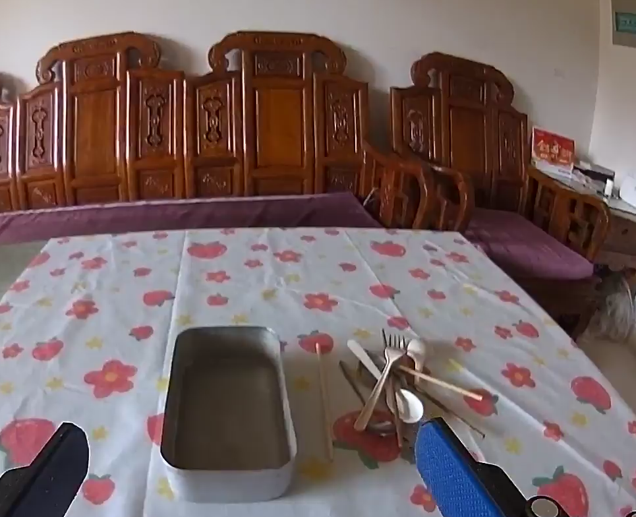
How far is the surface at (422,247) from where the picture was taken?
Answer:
~0.915 m
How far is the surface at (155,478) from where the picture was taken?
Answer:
~0.326 m
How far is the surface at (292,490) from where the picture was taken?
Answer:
~0.338 m
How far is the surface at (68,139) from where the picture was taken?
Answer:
~1.317 m
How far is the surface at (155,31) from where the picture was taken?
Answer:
~1.313 m
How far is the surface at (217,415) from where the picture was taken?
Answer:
~0.412 m
